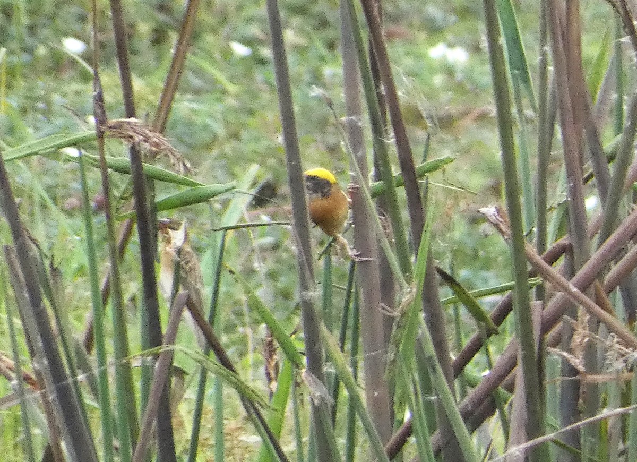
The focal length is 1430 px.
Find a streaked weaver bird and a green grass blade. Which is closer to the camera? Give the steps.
Streaked weaver bird: pixel (327, 204), depth: about 183.8 cm
Green grass blade: pixel (417, 297), depth: about 145.3 cm
Comparison: 145.3 < 183.8
Closer: green grass blade
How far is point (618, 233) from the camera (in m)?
1.563
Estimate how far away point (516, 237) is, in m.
1.460
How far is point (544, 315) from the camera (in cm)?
163.2
